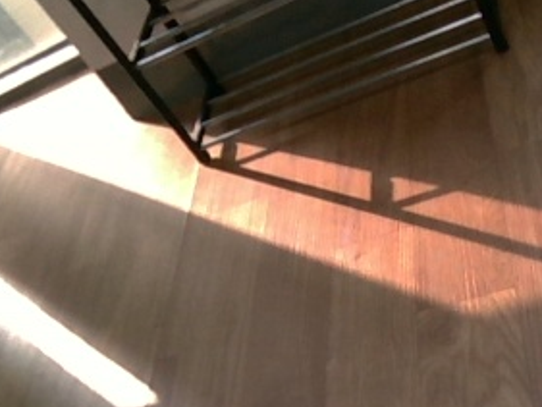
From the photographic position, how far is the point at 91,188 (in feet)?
4.465

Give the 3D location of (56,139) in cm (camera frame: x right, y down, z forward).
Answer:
(-42.5, -12.4, 158.2)

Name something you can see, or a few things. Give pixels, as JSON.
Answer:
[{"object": "shoe rack", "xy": [288, 18]}]

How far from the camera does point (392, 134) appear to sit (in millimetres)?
1026

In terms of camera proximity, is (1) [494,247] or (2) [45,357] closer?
(1) [494,247]

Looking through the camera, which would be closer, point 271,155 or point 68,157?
point 271,155

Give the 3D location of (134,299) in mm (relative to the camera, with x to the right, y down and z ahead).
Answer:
(-186, 133, 1058)

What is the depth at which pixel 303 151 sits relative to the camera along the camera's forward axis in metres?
1.103

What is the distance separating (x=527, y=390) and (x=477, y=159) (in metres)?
0.327

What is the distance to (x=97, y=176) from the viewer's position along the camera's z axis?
1.378m

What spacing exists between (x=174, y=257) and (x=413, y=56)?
17.76 inches

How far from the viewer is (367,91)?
1.132m

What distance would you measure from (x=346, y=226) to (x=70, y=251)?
1.673 feet

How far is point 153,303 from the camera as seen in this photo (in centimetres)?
103.1

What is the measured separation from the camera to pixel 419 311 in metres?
0.787

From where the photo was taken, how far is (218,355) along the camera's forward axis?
89.5cm

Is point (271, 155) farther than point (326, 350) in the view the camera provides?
Yes

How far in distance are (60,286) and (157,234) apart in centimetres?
17.4
